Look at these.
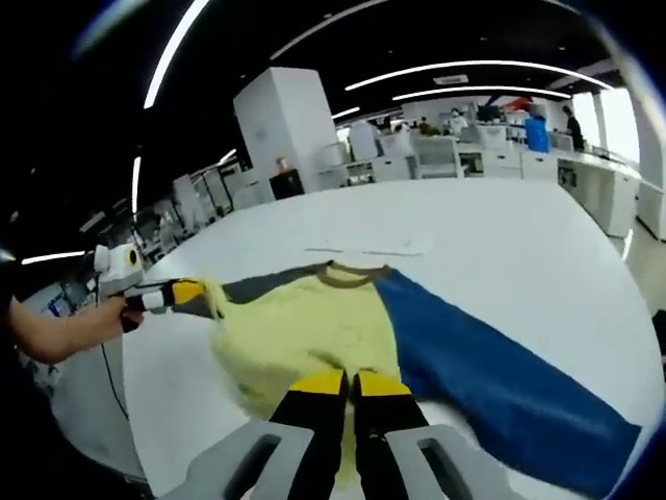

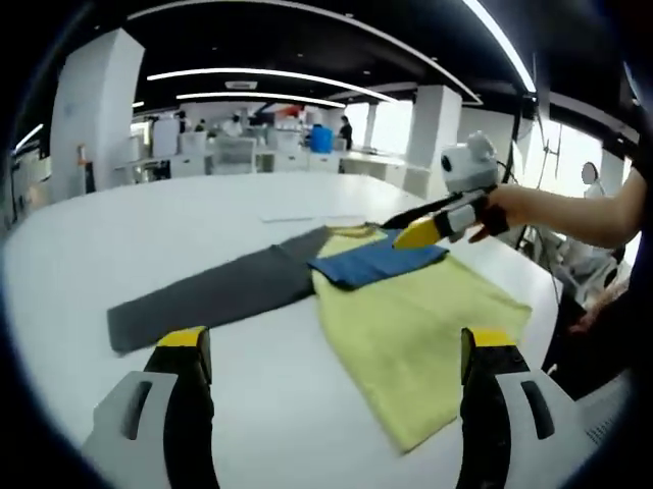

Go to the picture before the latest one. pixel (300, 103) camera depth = 2.458 m
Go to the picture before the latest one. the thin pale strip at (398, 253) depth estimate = 0.391 m
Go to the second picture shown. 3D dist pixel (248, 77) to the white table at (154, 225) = 5.560 m
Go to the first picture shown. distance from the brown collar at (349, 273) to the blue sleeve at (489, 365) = 0.266 m
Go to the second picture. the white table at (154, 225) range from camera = 0.396 m
